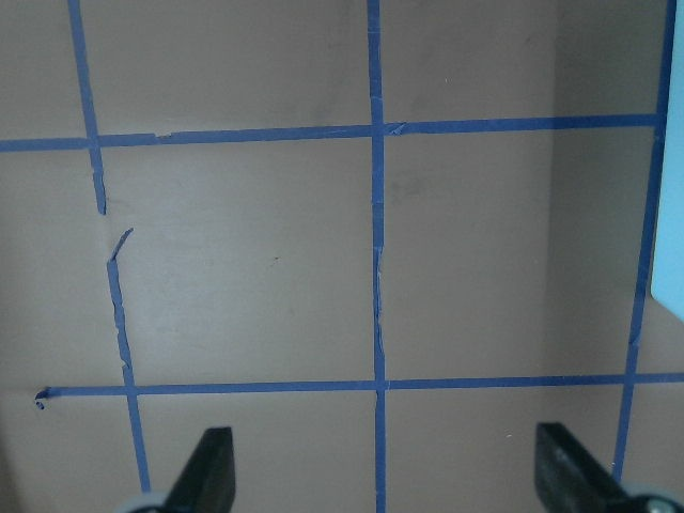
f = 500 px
Operator: Please report the distance between the lens and the spot at (x=181, y=338). In cm, please.
Robot: 47.9cm.
Operator: Find the distance between the spot at (x=422, y=330) and the camera. In cm, please.
Robot: 47.1cm.
Operator: what's the real distance the spot at (x=181, y=338) to the spot at (x=187, y=449)
In cm, please.
Robot: 12.4cm.
